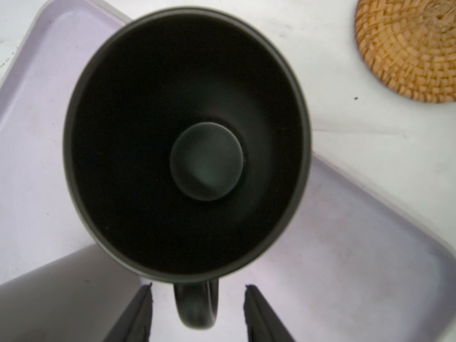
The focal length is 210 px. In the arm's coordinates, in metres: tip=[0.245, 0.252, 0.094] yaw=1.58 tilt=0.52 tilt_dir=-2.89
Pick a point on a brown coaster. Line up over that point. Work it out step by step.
Brown coaster: at (435, 43)
Spot straight below the gripper: (198, 302)
Offset right in the image ~ 0.156 m
Offset up in the image ~ 0.142 m
Image right, in the arm's axes = (cos(yaw), sin(yaw)) = (cos(1.58), sin(1.58)) = (-0.009, 1.000)
Image up, in the arm's axes = (-sin(yaw), cos(yaw)) = (-1.000, -0.009)
Move = offset right * image right + offset up * image up = 0.156 * (-0.009, 1.000) + 0.142 * (-1.000, -0.009) = (-0.143, 0.155) m
Goal = tip + move = (0.245, 0.252) + (-0.143, 0.155) = (0.102, 0.407) m
Length of the move = sqrt((-0.143)**2 + 0.155**2) = 0.211 m
Lined up to begin with (within 0.02 m)? 0.211 >= 0.02, so no
